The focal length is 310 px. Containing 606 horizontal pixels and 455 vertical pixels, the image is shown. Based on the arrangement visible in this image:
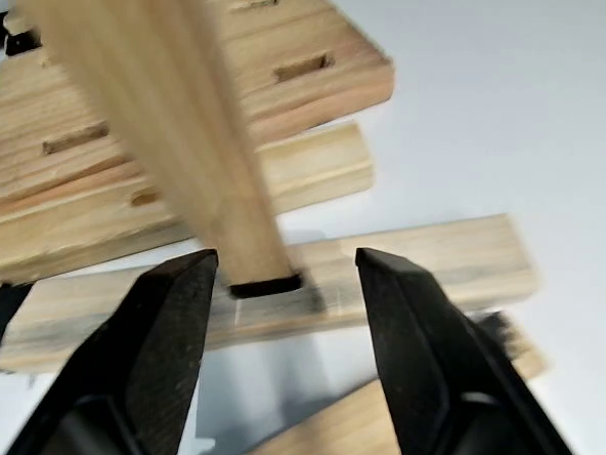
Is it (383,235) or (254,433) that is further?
(383,235)

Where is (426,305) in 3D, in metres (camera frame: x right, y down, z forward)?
(0.026, 0.016, 0.065)

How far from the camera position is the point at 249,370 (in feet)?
0.399

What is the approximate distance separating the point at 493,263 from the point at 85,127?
218 millimetres

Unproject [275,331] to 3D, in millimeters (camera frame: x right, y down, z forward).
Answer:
(-11, 42, 124)

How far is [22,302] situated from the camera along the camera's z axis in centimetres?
13.6

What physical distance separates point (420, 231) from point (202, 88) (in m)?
0.110

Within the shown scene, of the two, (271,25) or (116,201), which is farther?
(271,25)

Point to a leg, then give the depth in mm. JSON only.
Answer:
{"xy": [180, 130], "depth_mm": 70}

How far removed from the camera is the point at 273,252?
11.3cm

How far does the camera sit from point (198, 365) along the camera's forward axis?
84mm

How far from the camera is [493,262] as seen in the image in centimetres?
13.1

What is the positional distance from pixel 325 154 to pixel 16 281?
0.539 feet

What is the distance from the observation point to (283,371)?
12.2cm

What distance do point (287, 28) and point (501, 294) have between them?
20.4 centimetres

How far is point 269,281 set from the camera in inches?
4.96

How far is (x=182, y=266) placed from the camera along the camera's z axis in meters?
0.079
